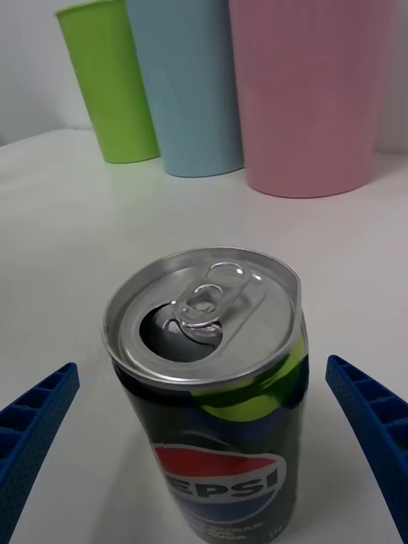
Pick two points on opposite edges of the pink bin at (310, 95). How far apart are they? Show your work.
True span ≈ 14.1 cm
Edge pixels: (239, 98), (381, 98)
Span in pixels = 381 - 239 = 142 px
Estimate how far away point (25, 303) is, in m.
0.279
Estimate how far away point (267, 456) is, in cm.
8.7
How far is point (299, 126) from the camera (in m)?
0.324
